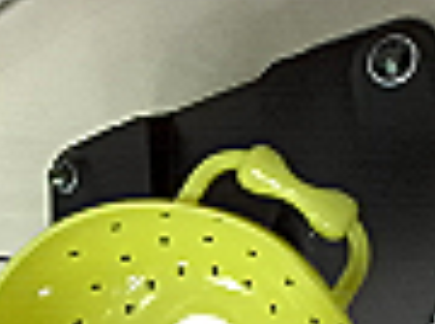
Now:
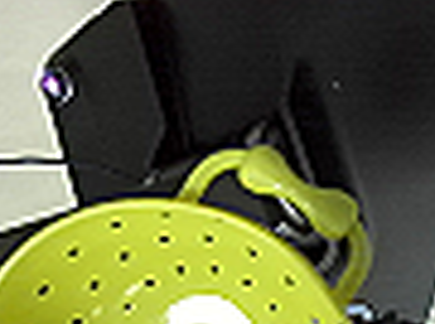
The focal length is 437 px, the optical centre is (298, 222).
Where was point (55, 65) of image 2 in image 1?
[64, 159]
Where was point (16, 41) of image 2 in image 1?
[36, 118]
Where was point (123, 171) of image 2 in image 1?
hidden
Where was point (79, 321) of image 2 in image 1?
moved
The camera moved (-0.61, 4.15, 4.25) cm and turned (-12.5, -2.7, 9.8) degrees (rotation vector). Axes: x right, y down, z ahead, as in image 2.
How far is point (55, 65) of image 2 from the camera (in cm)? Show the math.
In image 1: (64, 159)
Lens distortion: small
Corrected for the turn = (64, 159) rotated by (12.5, 2.7, -9.8) degrees = (64, 101)
Parallax in y = 101 - 65 = 36 px
Pixels from centre = 101 - 222 = -121 px
Depth = (focal length * move down - pixels from centre * move ahead) / parallax = (437 * 4.15 - (-121) * 4.25) / 36 = (1813.55 - (-514.25)) / 36 = 2327.8 / 36 = 64.7 cm
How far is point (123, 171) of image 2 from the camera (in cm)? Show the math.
In image 1: hidden, so can't triangulate
Estimated depth ≈ 61.3 cm
